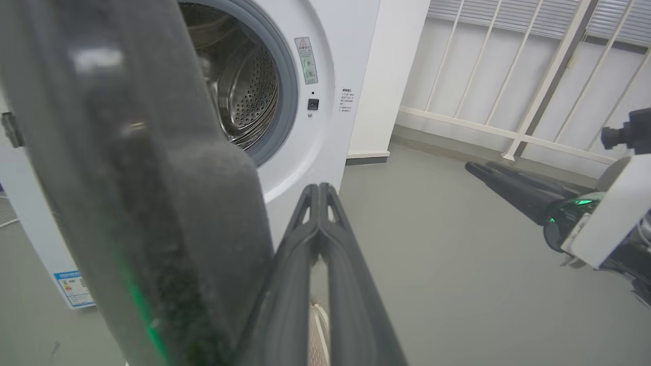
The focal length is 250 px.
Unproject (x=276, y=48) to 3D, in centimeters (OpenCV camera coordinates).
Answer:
(-8.1, -22.4, 42.9)

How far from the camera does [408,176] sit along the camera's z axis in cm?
129.7

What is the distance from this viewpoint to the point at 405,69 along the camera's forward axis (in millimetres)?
1199

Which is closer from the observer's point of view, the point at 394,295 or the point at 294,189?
the point at 294,189

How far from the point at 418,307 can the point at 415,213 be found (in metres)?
0.432

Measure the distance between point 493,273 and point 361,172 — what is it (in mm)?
685

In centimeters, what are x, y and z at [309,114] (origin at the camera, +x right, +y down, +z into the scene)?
(-2.9, -12.9, 51.3)

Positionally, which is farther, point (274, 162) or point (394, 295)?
point (394, 295)

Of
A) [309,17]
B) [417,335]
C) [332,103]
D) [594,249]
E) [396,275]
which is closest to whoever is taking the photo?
[594,249]

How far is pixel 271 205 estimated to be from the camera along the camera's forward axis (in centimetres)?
57.1

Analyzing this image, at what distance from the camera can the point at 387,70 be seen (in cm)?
116.9

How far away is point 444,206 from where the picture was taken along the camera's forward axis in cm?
111.2

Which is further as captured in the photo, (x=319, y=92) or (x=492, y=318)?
(x=492, y=318)

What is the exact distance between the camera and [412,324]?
2.083ft

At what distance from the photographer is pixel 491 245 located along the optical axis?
931 millimetres

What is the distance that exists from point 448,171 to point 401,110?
445mm

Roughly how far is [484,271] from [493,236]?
22.6 cm

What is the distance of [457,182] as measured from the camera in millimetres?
1315

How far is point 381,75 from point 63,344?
134.8 centimetres

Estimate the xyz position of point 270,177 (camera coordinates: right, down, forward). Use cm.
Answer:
(-11.9, 0.0, 55.7)

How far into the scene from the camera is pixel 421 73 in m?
1.258

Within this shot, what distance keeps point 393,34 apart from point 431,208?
30.86 inches

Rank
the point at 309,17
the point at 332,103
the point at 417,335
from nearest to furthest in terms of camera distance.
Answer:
the point at 309,17, the point at 332,103, the point at 417,335
